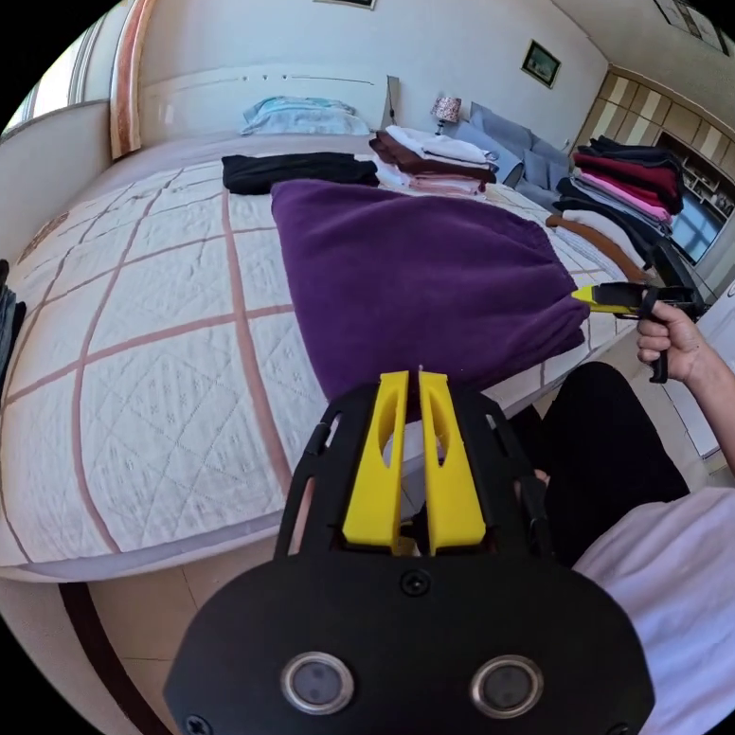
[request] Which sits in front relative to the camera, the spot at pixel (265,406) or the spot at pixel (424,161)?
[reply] spot at pixel (265,406)
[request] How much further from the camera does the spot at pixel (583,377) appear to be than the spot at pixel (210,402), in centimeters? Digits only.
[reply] 23
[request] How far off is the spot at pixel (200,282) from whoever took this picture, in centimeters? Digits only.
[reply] 34
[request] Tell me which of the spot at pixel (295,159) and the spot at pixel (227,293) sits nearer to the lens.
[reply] spot at pixel (227,293)
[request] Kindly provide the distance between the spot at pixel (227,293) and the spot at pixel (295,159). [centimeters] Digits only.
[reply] 63
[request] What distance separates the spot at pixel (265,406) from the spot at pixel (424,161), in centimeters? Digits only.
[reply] 81
